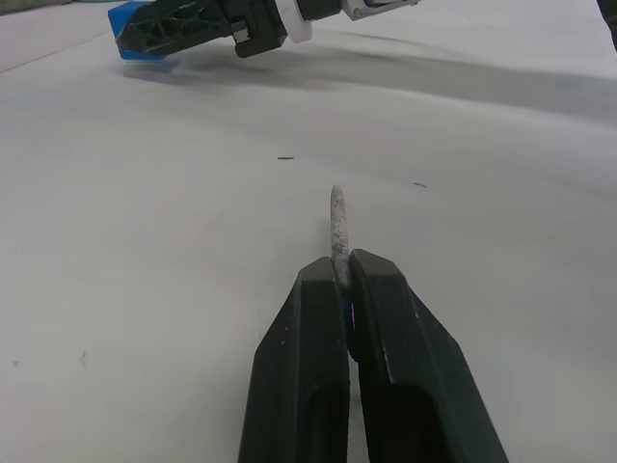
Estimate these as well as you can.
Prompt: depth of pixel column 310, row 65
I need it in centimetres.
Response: approximately 26.9cm

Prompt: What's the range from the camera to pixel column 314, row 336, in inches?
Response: approximately 2.5in

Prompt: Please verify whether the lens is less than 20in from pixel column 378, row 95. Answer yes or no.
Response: yes

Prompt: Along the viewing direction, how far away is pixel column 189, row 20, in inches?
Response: approximately 8.6in

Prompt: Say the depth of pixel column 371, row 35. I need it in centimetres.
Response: approximately 31.8cm

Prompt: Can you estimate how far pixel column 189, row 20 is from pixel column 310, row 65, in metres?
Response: approximately 0.087m

